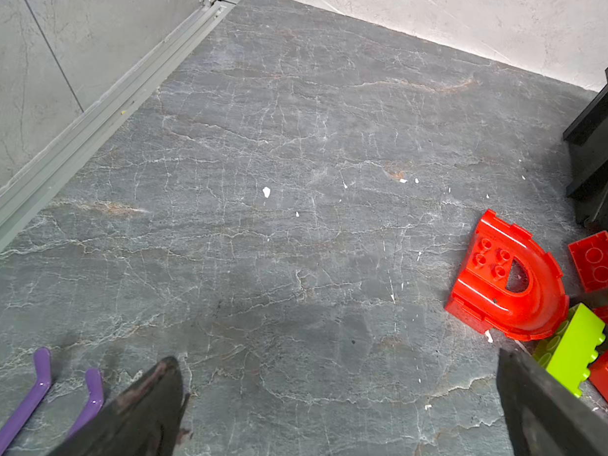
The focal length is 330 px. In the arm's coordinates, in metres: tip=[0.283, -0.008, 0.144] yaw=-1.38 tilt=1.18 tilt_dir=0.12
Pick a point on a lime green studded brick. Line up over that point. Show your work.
Lime green studded brick: pixel (565, 353)
Where the gripper would land: (307, 442)
Offset right in the image ≈ 0.164 m
Offset up in the image ≈ 0.042 m
Image right, in the arm's axes = (cos(yaw), sin(yaw)) = (cos(-1.38), sin(-1.38)) = (0.190, -0.982)
Image up, in the arm's axes = (-sin(yaw), cos(yaw)) = (0.982, 0.190)
Move = offset right × image right + offset up × image up = 0.164 × (0.190, -0.982) + 0.042 × (0.982, 0.190) = (0.072, -0.153) m
Target = tip + move = (0.283, -0.008) + (0.072, -0.153) = (0.355, -0.161) m
Distance to move = √(0.072² + (-0.153)²) = 0.169 m
Lined up already (within 0.02 m)? 0.169 ≥ 0.02, so no
